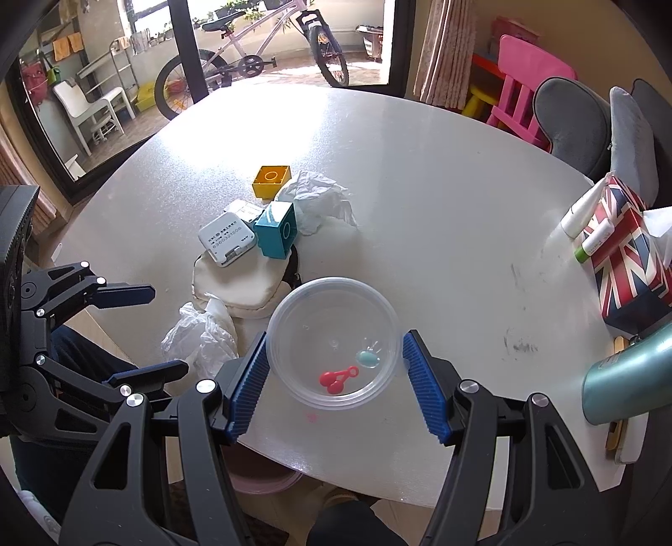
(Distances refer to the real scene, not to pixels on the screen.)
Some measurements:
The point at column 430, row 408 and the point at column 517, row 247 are 0.22 metres apart.
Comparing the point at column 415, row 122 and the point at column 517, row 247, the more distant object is the point at column 415, row 122.
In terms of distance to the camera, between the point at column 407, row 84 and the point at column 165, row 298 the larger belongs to the point at column 407, row 84.
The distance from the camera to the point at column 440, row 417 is 0.07 metres.
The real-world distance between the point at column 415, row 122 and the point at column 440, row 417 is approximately 0.40 metres.
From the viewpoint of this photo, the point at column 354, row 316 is 0.12 metres away.
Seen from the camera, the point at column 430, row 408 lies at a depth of 0.07 metres.
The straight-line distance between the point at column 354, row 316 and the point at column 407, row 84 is 1.57 metres.
